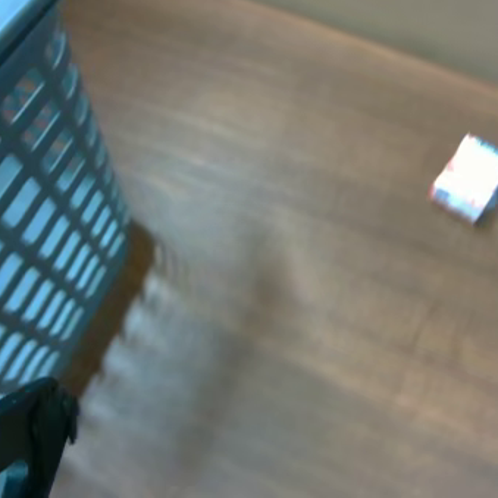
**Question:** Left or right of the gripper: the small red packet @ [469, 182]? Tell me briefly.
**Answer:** Hmm, right.

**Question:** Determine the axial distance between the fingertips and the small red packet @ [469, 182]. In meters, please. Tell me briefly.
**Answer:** 0.356m in the pointing direction.

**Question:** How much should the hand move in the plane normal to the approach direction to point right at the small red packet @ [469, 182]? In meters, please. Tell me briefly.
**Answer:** You'd move 0.153m to the right and 0.082m down.

